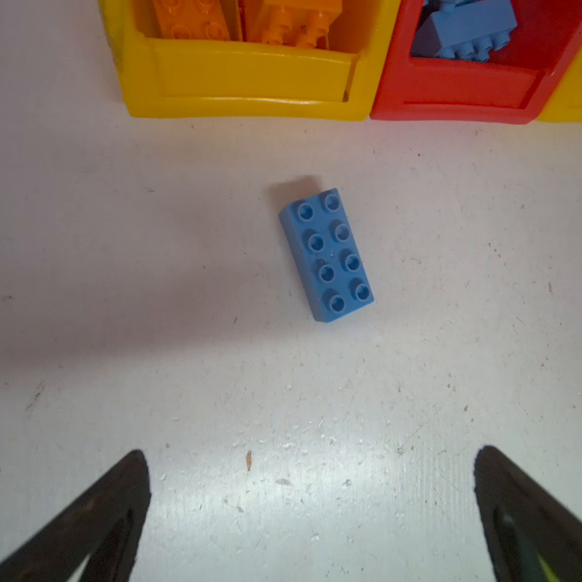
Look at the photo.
Question: If the orange brick located at column 189, row 19 were dragged vertically to the bottom of the photo, would the bottom-right quarter contain it? Return JSON.
Answer: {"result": "no"}

Question: In top-left-origin pixel coordinates, is the y of the studs-up blue brick located at column 315, row 223 minus the y of the orange brick located at column 189, row 19 positive or negative? Return JSON.
Answer: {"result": "positive"}

Question: Where should a robot be, left or right of the orange brick located at column 189, row 19, to pull it away from the side edge of the picture it's nearest? Return JSON.
Answer: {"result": "right"}

